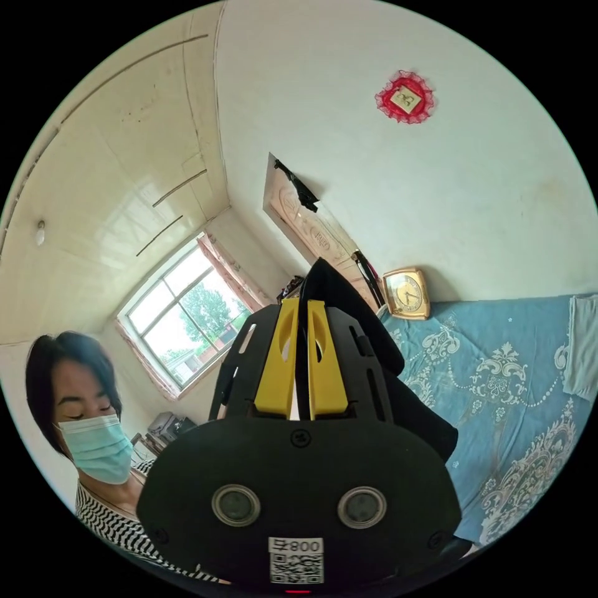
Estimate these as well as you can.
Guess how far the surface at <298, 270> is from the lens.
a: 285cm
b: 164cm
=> a
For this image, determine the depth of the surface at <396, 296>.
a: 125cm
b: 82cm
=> a
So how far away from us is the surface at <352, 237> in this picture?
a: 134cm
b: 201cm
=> a
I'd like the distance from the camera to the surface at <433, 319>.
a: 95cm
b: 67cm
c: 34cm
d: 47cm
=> a
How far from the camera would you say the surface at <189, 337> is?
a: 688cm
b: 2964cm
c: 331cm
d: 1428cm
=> c
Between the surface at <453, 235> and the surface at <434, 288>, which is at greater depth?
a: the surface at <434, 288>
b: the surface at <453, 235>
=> a
